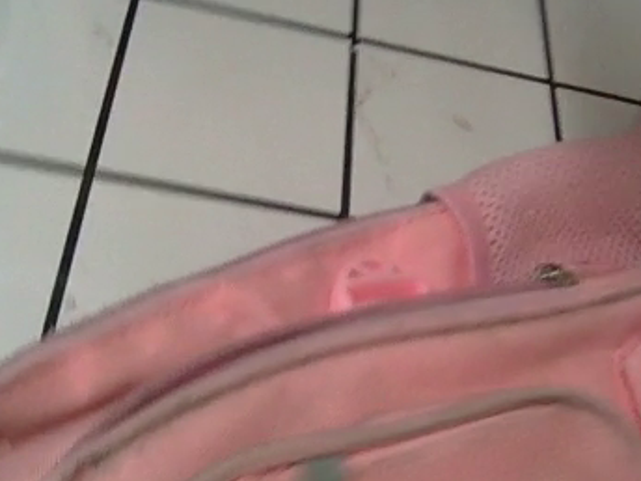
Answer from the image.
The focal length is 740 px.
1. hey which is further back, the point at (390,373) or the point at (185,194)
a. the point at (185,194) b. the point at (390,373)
a
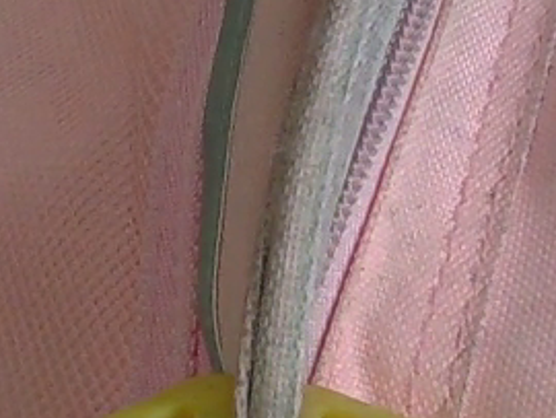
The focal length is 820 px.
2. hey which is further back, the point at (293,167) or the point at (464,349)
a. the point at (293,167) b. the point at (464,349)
b
